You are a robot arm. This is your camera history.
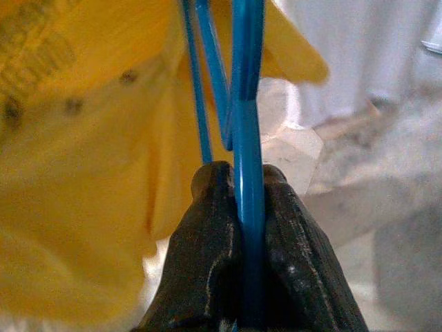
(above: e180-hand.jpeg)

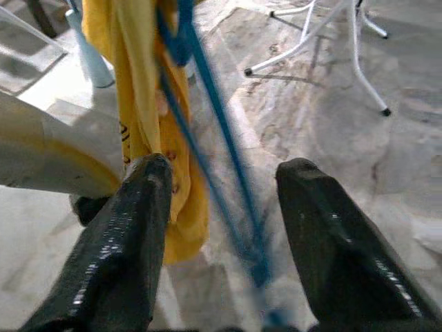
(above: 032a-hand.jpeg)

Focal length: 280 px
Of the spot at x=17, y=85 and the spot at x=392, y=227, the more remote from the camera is the spot at x=17, y=85.
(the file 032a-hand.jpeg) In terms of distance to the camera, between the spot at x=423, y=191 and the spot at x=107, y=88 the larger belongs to the spot at x=107, y=88.
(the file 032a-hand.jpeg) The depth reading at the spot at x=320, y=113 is 109.0 cm.
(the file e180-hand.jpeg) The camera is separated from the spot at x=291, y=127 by 93.9 cm.
